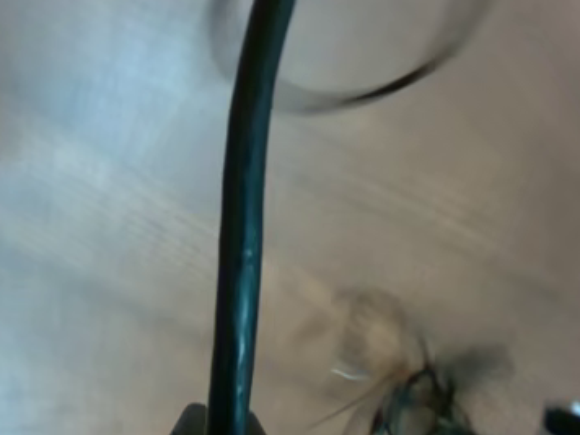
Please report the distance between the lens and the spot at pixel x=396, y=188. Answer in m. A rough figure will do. I'd estimate 0.42 meters.
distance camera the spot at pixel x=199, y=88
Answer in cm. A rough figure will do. Estimated at 32 centimeters.
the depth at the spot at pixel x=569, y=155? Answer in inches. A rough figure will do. I'd estimate 20 inches.
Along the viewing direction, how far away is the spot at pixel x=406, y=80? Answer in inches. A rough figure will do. The spot at pixel x=406, y=80 sits about 16 inches away.
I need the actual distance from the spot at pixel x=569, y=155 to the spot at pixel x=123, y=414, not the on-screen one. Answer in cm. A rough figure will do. I'd say 44 centimeters.
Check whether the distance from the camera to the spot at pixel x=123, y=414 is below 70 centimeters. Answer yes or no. yes
